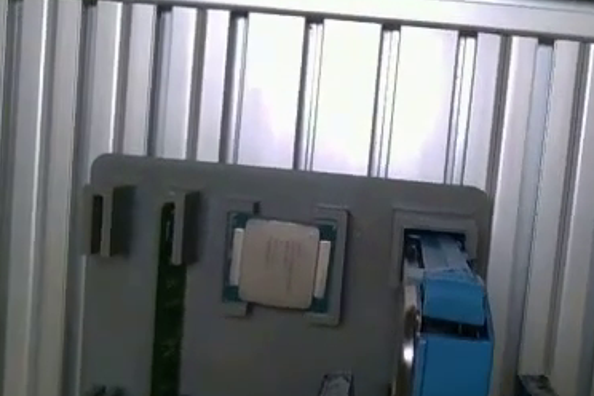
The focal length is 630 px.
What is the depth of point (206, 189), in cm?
32.0
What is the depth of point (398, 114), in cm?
32.3
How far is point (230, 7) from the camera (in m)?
0.321
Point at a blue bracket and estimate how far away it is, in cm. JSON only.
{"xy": [454, 342], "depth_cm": 17.4}
